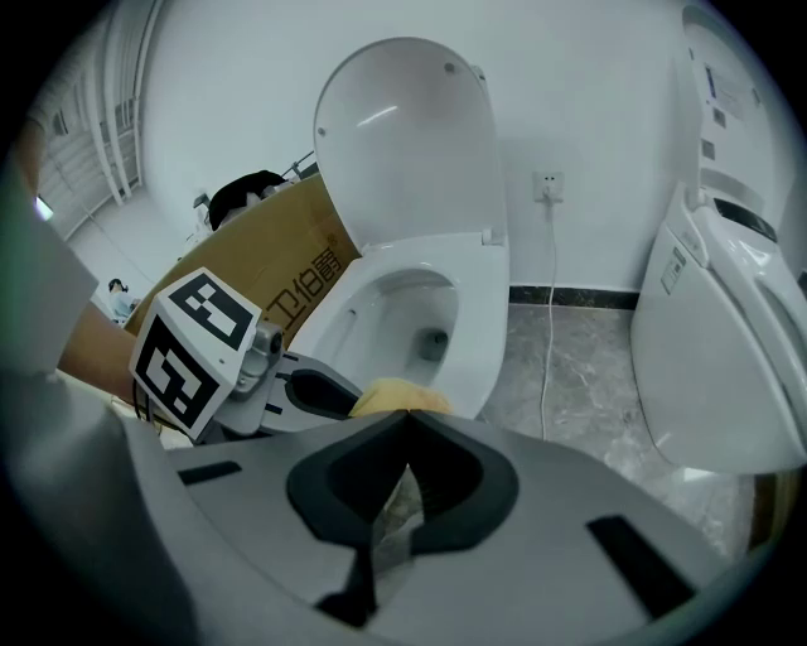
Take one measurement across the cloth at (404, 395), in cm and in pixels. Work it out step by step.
True span ≈ 7.3 cm
Endpoints: (360, 398), (441, 394)
Span in pixels = sqrt((441 - 360)^2 + (398 - 394)^2) = 81 px
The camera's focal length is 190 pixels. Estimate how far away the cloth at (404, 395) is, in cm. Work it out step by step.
Distance = focal length * true span / span in pixels = 190 * 7.3 / 81 = 17.1 cm
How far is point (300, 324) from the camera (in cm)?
45.1
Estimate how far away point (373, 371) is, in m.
0.427
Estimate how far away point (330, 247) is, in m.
0.517
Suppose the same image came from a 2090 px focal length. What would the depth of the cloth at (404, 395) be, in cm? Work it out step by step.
Distance = focal length * true span / span in pixels = 2090 * 7.3 / 81 = 188.4 cm
